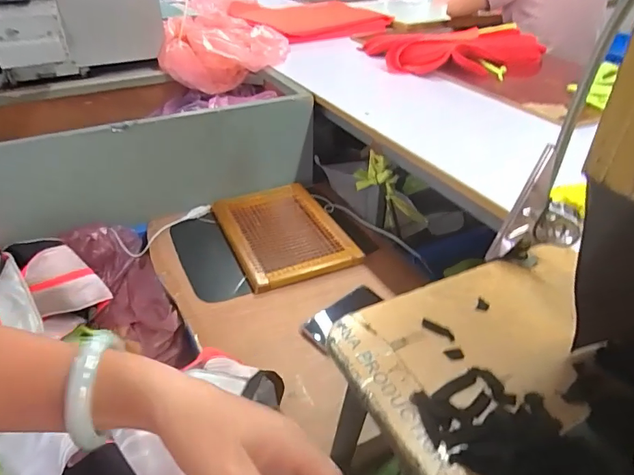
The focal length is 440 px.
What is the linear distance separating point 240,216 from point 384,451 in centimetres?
56.6

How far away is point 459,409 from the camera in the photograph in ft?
1.25

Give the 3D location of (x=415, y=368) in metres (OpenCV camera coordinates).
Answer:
(0.091, 0.122, 0.414)

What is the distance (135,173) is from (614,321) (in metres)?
0.90

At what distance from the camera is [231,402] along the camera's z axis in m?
0.26

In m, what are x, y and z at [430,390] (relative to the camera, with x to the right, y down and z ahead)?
(0.100, 0.135, 0.394)

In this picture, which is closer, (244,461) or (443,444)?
(244,461)

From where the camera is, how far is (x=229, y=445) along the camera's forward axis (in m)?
0.24

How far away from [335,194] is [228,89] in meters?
0.45

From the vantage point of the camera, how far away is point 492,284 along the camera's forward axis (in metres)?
0.51

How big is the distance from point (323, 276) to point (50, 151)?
1.991ft

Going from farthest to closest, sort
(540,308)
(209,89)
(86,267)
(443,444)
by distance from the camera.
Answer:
1. (209,89)
2. (86,267)
3. (540,308)
4. (443,444)

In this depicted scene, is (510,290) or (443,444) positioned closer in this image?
(443,444)

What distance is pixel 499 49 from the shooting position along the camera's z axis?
125.2cm

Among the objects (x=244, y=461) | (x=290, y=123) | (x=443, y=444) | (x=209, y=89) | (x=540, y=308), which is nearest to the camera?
(x=244, y=461)

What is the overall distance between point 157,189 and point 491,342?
0.82 meters

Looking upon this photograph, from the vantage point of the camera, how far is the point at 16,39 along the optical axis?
873mm

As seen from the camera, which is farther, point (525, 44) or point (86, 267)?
point (525, 44)

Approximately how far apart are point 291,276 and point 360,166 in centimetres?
56.9

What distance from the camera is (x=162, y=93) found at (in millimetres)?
1191

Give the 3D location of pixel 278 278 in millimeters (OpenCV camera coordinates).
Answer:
(-77, 81, 851)

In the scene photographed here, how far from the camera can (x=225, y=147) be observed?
3.379 feet

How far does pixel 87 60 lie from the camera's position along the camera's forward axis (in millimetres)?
1178
